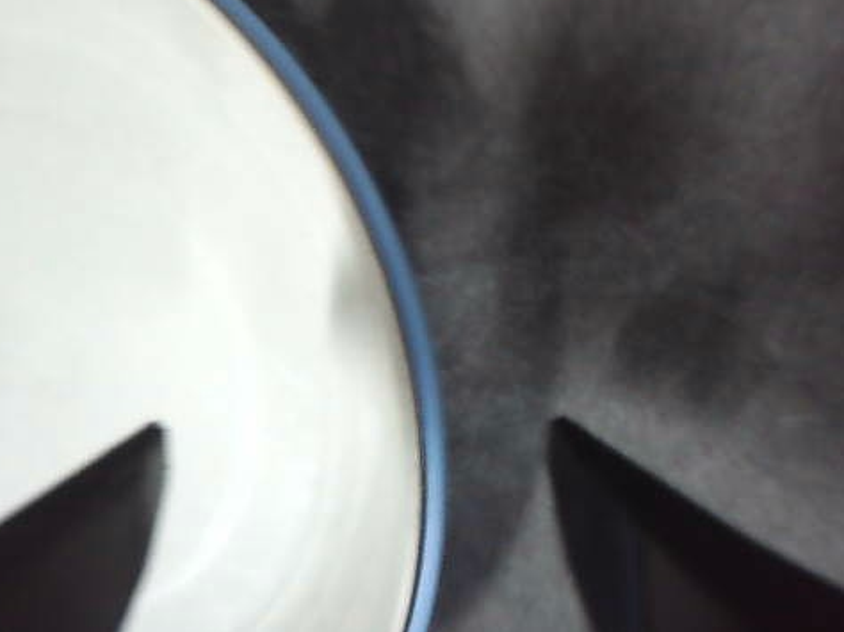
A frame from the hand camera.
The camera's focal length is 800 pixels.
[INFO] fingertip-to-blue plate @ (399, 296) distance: 2.5 cm.
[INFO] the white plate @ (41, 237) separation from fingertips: 8.9 cm.
